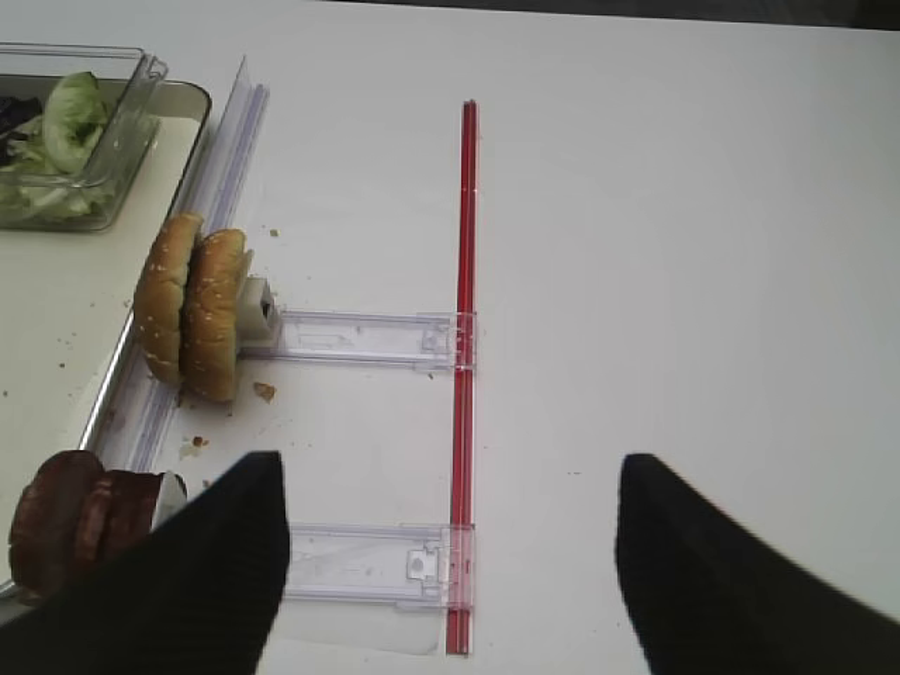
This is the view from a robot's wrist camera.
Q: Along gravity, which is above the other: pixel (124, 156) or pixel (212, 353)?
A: Pixel (212, 353).
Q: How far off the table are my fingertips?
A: 221 millimeters.
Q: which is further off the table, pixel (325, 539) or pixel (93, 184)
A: Pixel (93, 184).
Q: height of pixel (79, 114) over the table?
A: 39 millimeters.
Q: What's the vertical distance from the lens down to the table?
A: 336 millimeters.
